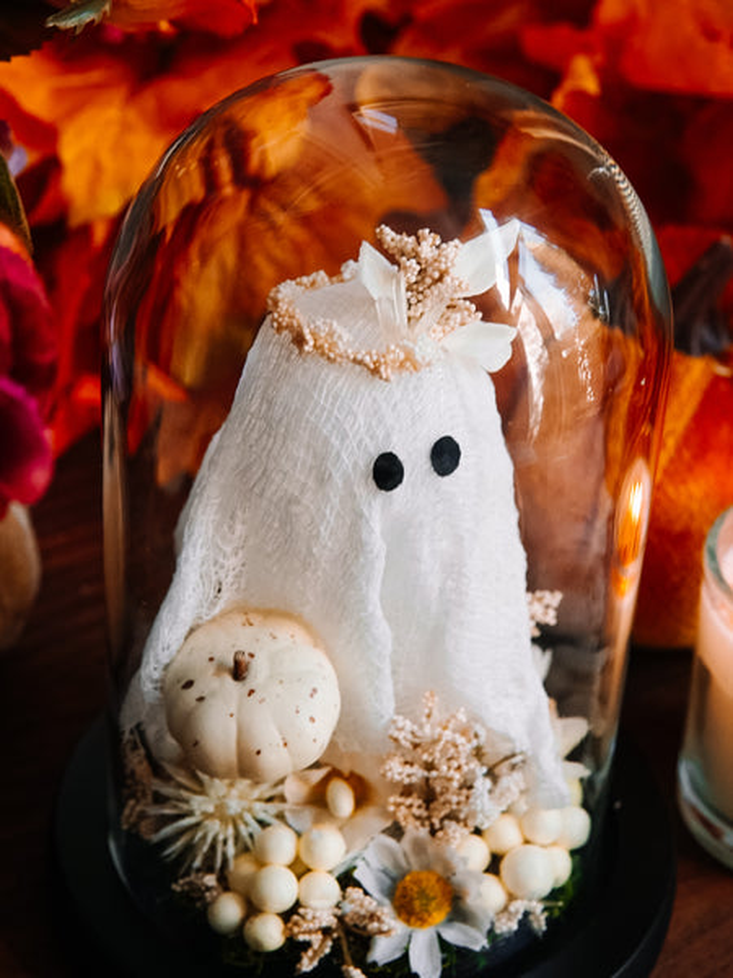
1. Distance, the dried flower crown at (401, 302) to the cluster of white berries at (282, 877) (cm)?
Approximately 13.3 cm.
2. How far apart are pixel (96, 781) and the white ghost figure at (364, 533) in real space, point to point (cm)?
Just about 12.1 cm.
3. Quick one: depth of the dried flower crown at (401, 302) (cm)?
I'd estimate 45.1 cm.
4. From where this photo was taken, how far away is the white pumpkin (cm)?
Depth: 44.4 cm.
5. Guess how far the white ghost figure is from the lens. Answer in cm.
About 45.1 cm from the camera.
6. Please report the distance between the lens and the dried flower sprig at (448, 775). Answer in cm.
It's about 46.8 cm away.
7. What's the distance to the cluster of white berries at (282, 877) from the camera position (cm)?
46.0 cm or so.
